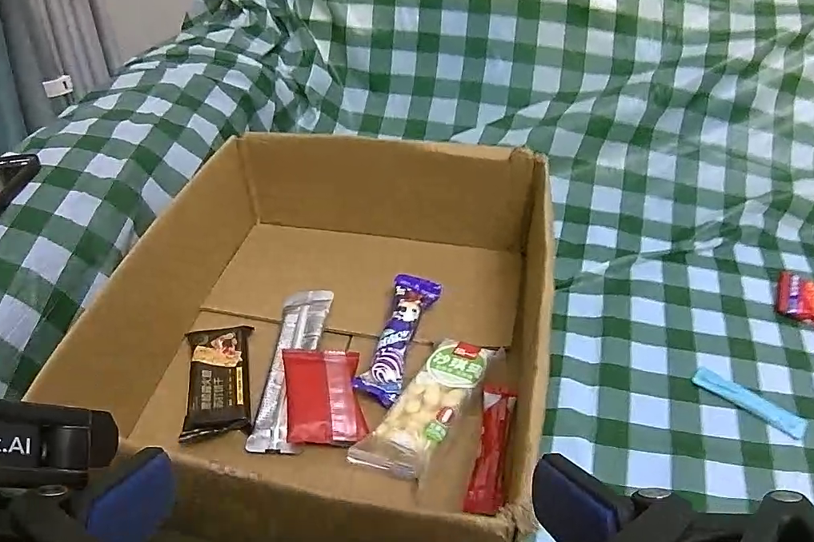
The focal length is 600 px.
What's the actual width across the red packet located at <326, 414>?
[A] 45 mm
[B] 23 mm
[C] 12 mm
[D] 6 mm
A
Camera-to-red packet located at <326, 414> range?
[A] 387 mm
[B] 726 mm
A
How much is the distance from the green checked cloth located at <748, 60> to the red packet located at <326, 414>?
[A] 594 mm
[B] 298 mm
A
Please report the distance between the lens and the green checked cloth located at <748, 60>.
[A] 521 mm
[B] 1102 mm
A
